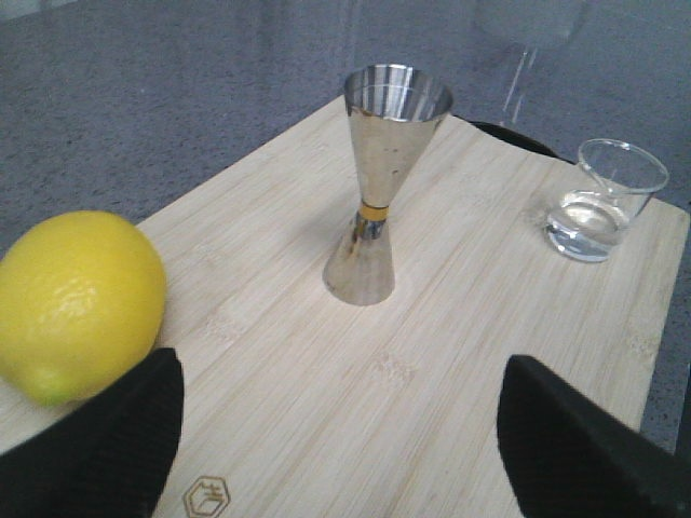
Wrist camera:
**Question:** tool tip to the jigger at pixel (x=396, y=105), distance please
I need it in metres.
**Answer:** 0.157 m

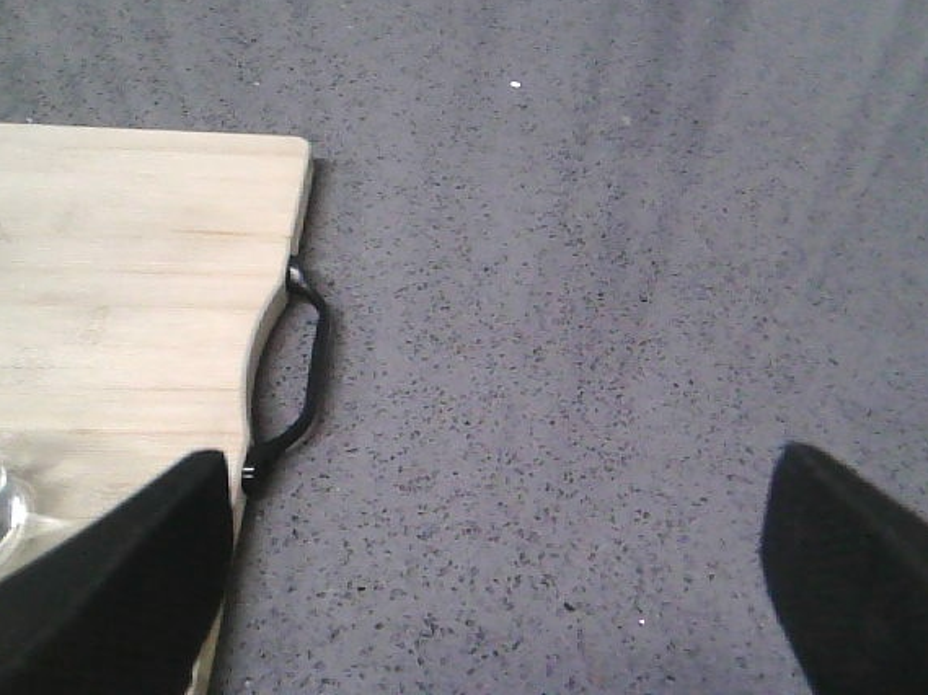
**Question:** tool tip to the black handle at pixel (x=263, y=454), distance please
I need it in metres.
**Answer:** 0.203 m

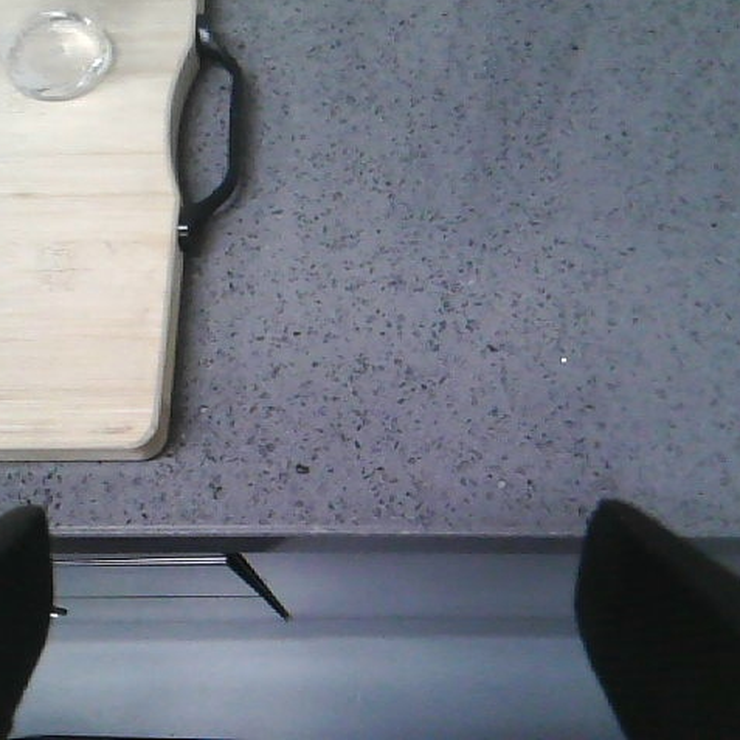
**Question:** tool tip to the black handle, distance please
I need it in metres.
**Answer:** 0.201 m

